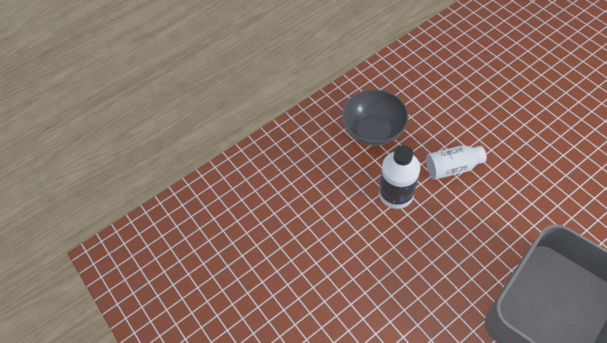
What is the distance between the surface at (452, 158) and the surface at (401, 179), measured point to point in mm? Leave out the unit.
131
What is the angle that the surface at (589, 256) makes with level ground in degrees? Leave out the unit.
90
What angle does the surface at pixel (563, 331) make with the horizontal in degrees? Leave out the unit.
0
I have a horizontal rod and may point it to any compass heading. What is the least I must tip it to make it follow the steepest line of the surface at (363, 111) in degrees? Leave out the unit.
46
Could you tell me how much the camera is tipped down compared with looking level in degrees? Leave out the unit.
59
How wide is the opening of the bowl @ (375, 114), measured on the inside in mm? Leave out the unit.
115
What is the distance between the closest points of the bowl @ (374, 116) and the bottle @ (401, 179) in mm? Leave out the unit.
52
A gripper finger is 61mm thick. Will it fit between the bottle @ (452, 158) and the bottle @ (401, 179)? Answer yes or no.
no
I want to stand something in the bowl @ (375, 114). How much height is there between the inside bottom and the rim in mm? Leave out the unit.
42
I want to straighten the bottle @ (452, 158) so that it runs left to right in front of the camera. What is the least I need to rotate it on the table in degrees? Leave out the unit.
14
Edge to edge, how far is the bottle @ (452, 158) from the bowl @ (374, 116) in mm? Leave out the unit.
59
